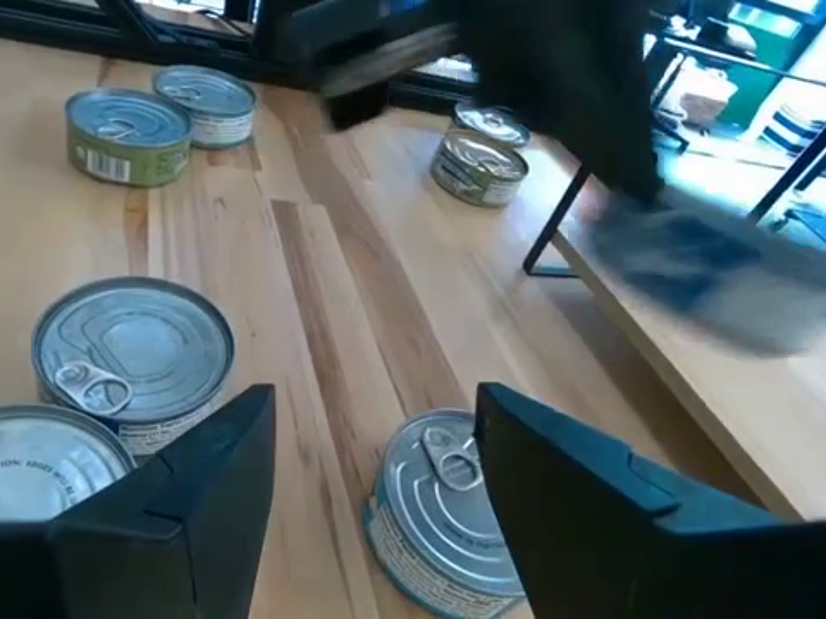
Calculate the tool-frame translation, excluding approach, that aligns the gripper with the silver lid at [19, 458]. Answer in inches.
left: 4.8; down: 2.5

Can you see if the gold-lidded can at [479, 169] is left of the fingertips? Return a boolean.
False

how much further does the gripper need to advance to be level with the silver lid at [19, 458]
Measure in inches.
2.8

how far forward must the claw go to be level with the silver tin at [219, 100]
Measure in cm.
38.9

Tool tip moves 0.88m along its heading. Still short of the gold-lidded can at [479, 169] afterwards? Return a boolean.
False

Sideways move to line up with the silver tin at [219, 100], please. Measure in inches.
left: 4.0

